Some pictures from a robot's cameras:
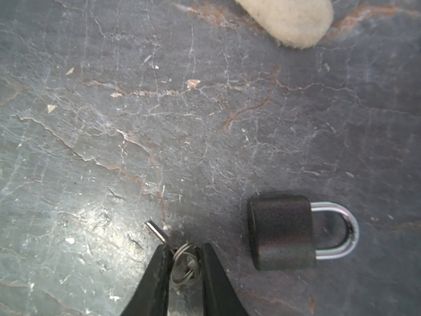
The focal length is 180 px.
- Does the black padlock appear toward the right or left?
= right
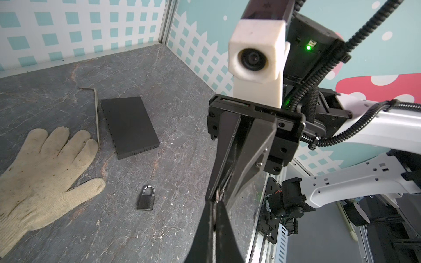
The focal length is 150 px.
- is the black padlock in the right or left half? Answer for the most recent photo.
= left
